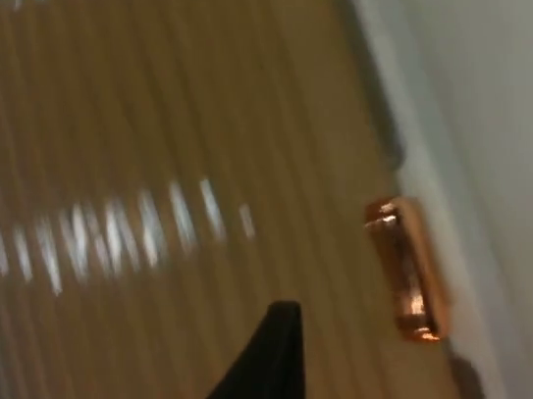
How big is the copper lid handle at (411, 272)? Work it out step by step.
Actual span ≈ 4.3 cm
Edges: (387, 198), (434, 341)
Span in the image = √((434 - 387)² + (341 - 198)²) = 151 px
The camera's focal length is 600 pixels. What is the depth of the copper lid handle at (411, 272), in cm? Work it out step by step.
Depth = focal length · actual span / span in the image = 600 · 4.3 / 151 = 17.1 cm
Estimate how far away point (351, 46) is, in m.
0.193
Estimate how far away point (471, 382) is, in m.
0.171
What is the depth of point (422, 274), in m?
0.172
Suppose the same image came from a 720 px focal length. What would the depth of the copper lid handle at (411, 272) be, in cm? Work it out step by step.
Depth = focal length · actual span / span in the image = 720 · 4.3 / 151 = 20.5 cm
